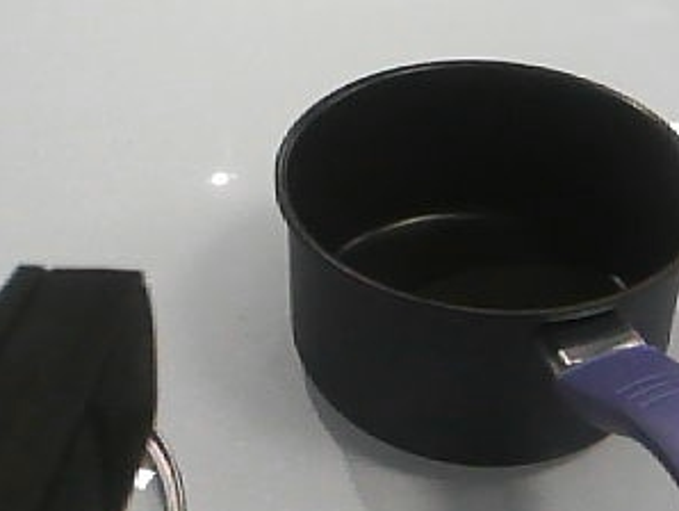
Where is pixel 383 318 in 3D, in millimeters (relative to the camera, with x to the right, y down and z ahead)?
(16, 21, 394)

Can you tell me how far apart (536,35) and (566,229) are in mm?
226

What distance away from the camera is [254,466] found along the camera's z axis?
1.454 ft

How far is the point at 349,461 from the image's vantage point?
443 mm

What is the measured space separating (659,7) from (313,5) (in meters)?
0.235

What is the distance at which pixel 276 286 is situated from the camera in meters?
0.517

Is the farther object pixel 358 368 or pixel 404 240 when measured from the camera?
pixel 404 240

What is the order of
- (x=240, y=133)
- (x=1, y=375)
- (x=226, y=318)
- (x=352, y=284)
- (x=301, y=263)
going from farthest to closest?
1. (x=240, y=133)
2. (x=226, y=318)
3. (x=301, y=263)
4. (x=352, y=284)
5. (x=1, y=375)

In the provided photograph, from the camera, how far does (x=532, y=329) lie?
1.236ft

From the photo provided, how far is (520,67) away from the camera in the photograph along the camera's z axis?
1.621 feet

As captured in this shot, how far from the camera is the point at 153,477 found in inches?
17.32

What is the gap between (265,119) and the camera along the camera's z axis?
2.049 ft

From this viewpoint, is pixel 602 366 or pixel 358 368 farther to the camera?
pixel 358 368

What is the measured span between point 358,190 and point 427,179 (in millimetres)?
36

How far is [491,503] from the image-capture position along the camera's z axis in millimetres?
428

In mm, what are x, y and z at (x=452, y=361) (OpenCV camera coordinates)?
(39, 36, 393)

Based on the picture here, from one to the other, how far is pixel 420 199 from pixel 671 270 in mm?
170

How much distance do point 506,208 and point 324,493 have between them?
6.73 inches

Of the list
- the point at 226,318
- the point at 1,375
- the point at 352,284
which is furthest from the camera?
the point at 226,318

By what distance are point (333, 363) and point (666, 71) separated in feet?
1.122

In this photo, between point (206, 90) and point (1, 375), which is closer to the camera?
point (1, 375)

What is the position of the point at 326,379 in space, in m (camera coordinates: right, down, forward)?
(-0.004, 0.047, 0.448)

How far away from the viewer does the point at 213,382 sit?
474 mm
